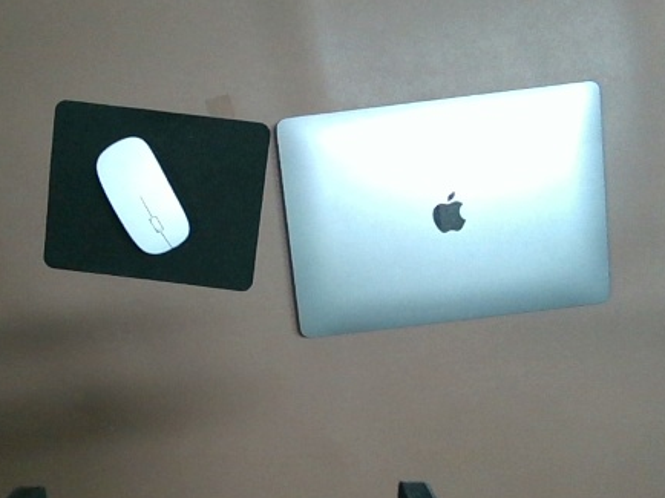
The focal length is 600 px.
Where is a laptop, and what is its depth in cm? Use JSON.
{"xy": [454, 209], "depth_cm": 56.2}
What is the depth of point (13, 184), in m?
0.573
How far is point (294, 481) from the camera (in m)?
0.608
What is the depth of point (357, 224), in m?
0.566
